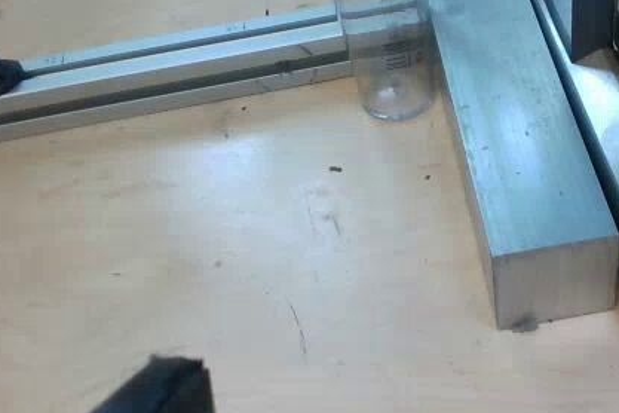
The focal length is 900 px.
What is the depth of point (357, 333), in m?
0.393
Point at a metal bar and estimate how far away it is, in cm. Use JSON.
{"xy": [547, 238], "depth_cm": 35.0}
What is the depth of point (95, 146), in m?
0.493
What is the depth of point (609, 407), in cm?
35.6
